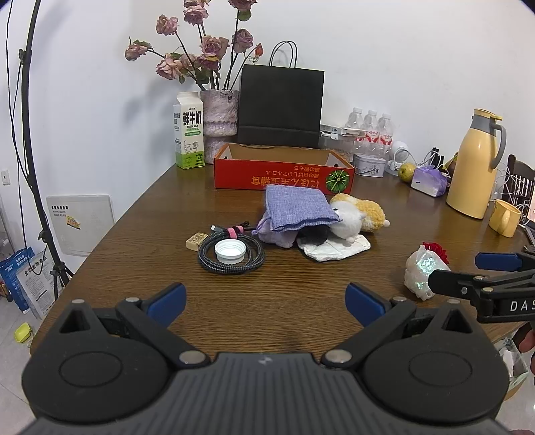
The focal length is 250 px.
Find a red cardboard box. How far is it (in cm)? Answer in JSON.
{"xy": [240, 166], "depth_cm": 54.4}
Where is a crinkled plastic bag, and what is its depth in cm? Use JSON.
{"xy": [422, 262], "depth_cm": 25.4}
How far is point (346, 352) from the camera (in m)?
0.061
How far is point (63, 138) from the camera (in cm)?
76.7
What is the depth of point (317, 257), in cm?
33.0
